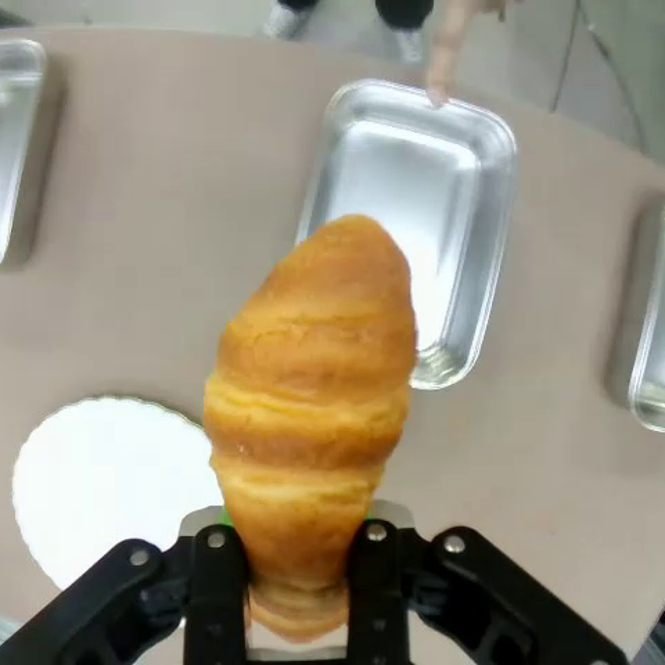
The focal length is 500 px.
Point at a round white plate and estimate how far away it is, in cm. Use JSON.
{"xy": [111, 470], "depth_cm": 38.8}
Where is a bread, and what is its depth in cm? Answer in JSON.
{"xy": [305, 408], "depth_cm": 10.4}
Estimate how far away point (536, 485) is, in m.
0.370
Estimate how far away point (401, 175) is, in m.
0.343
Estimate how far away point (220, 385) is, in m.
0.113
